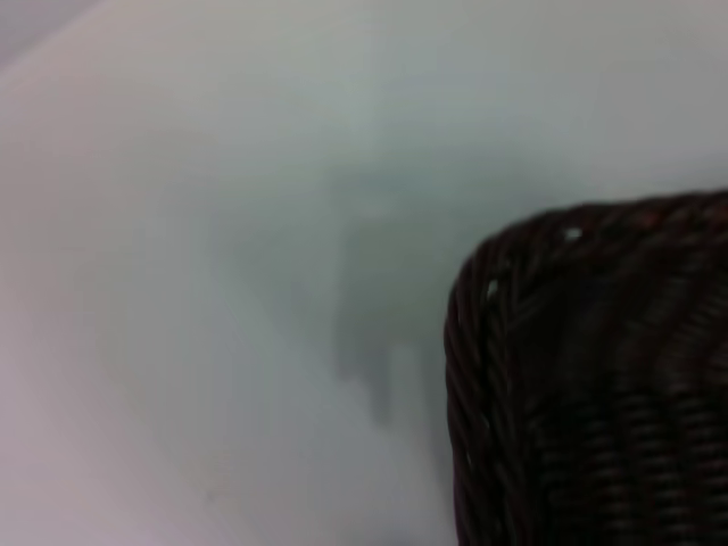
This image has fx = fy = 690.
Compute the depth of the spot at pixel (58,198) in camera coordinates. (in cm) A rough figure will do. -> 31 centimetres.
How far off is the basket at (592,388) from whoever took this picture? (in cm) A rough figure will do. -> 28 centimetres.
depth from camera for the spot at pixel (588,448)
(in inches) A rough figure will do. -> 11 inches.
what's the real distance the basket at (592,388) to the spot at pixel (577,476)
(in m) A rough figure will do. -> 0.03 metres.
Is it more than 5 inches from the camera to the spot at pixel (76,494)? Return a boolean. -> True
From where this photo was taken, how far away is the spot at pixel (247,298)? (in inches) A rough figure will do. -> 11 inches.
